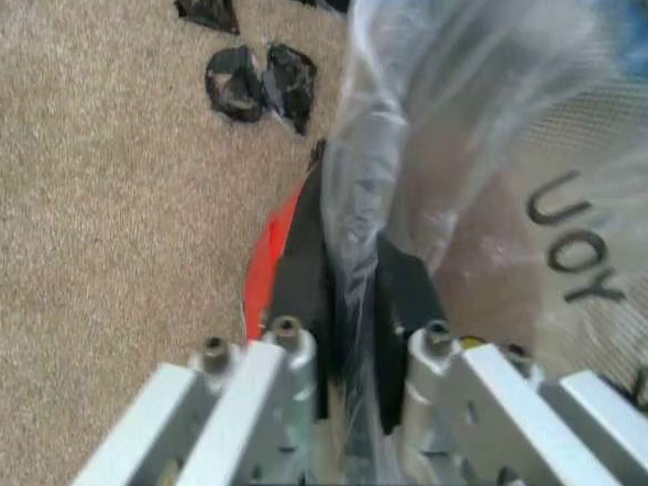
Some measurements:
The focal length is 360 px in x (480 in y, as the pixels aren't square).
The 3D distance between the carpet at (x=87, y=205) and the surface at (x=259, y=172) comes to 161 mm.
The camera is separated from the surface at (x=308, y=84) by 401 mm.
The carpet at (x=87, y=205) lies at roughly 321 mm from the camera.
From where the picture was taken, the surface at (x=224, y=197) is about 361 mm away.
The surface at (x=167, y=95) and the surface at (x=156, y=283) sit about 141 mm from each other.
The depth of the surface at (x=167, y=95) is 353 mm.
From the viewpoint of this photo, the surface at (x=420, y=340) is 86 mm away.
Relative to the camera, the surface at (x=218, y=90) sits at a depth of 370 mm.
